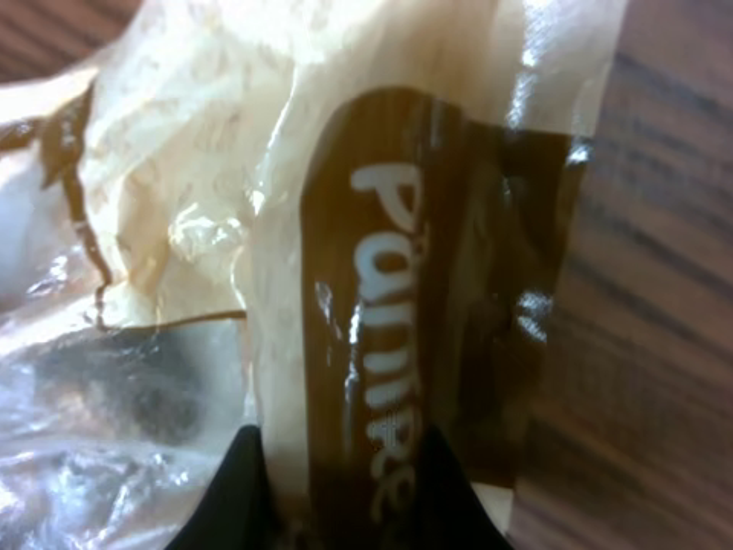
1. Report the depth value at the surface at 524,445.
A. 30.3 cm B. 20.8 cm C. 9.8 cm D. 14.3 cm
C
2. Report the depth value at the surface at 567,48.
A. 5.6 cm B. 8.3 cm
B
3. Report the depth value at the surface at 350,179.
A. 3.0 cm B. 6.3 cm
B
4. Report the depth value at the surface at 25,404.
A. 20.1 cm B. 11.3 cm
B
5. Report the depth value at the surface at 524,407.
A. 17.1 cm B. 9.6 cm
B
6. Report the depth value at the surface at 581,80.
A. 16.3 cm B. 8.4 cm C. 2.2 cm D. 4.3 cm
B
